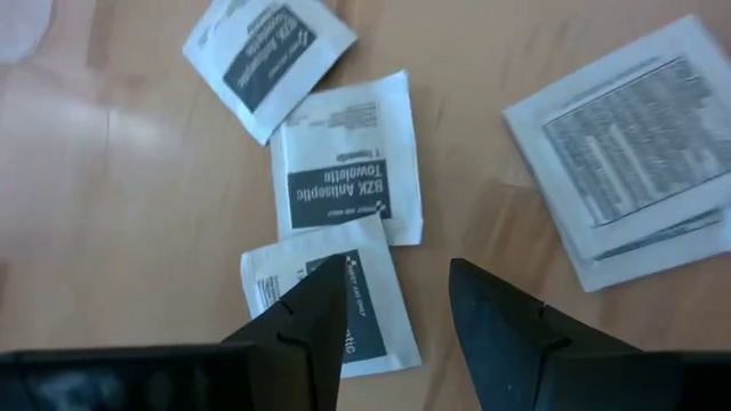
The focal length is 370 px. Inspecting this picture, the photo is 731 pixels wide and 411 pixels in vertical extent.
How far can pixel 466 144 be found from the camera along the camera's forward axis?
12.0 cm

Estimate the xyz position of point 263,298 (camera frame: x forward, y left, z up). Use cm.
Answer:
(13.6, 3.9, -3.3)

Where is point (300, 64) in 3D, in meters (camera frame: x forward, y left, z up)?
(0.135, 0.025, 0.053)

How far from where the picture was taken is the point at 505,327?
72 mm

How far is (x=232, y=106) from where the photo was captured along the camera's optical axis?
142mm

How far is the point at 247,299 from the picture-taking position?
138mm

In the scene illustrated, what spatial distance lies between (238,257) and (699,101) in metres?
0.154

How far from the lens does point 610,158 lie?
4.22 inches

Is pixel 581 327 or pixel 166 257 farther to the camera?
pixel 166 257

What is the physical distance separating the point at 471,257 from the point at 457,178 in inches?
1.01

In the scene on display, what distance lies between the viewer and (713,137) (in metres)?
0.100

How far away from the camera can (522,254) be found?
11.4cm

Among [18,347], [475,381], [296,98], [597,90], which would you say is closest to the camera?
[475,381]

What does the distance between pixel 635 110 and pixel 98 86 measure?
20.4 centimetres

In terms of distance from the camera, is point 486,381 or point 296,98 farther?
point 296,98

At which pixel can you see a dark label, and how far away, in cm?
(361,313), 12.5 cm

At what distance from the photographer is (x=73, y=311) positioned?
0.527 ft

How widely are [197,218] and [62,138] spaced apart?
0.081m
